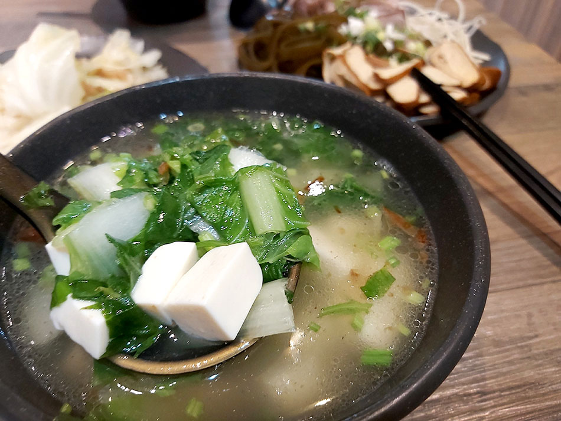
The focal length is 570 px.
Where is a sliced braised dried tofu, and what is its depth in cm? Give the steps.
Pixel: (455, 63)
Edge pixels: (433, 47), (478, 81)
Apparent size = sqrt((478 - 433)**2 + (81 - 47)**2) = 56 px
Physical size ~ 3.8 cm
Depth = focal length * physical size / apparent size = 570 * 3.8 / 56 = 38.7 cm
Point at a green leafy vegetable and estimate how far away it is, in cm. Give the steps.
Pixel: (113, 310)
Edge pixels: (59, 275), (153, 342)
Apparent size = sqrt((153 - 59)**2 + (342 - 275)**2) = 115 px
Physical size ~ 4.1 cm
Depth = focal length * physical size / apparent size = 570 * 4.1 / 115 = 20.3 cm
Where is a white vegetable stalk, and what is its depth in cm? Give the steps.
Pixel: (95, 231)
Edge pixels: (71, 271), (144, 193)
Apparent size = sqrt((144 - 71)**2 + (271 - 193)**2) = 107 px
Physical size ~ 3.9 cm
Depth = focal length * physical size / apparent size = 570 * 3.9 / 107 = 20.8 cm
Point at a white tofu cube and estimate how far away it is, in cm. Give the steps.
Pixel: (216, 293)
Edge pixels: (184, 330), (250, 250)
Apparent size = sqrt((250 - 184)**2 + (330 - 250)**2) = 104 px
Physical size ~ 3.5 cm
Depth = focal length * physical size / apparent size = 570 * 3.5 / 104 = 19.2 cm
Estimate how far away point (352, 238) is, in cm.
24.7
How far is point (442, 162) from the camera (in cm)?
23.3
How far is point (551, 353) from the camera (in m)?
0.243
